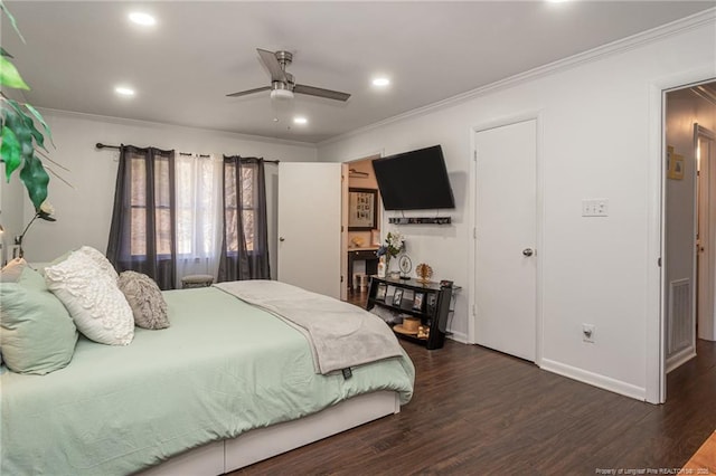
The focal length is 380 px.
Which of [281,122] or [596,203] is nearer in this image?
[596,203]

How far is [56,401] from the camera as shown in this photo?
1437 millimetres

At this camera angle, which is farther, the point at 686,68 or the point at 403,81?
the point at 403,81

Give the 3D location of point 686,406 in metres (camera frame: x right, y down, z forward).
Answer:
(2.18, 1.12, 2.55)

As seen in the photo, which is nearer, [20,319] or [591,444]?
[20,319]

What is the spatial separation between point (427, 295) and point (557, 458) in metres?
2.06

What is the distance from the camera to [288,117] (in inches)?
187

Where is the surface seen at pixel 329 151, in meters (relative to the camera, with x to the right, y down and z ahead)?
(-0.45, -1.37, 6.10)

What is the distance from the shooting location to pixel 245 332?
2104 mm

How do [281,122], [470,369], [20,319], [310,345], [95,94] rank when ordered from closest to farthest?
[20,319] → [310,345] → [470,369] → [95,94] → [281,122]

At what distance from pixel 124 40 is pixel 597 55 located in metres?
3.42

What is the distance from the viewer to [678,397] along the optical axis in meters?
2.68

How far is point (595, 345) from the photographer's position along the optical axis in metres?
2.89

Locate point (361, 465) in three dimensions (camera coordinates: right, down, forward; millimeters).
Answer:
(20, 1142, 1929)

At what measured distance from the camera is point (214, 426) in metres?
1.74

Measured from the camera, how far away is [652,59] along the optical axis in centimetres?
260

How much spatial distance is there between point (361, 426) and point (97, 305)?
1.56 m

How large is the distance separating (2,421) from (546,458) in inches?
92.8

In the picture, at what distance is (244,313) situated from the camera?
251 cm

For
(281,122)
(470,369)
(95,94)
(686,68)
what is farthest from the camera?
(281,122)

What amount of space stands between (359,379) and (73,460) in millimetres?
1307

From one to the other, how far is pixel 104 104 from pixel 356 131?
2.98 metres

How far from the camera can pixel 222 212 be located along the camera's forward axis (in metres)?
5.32
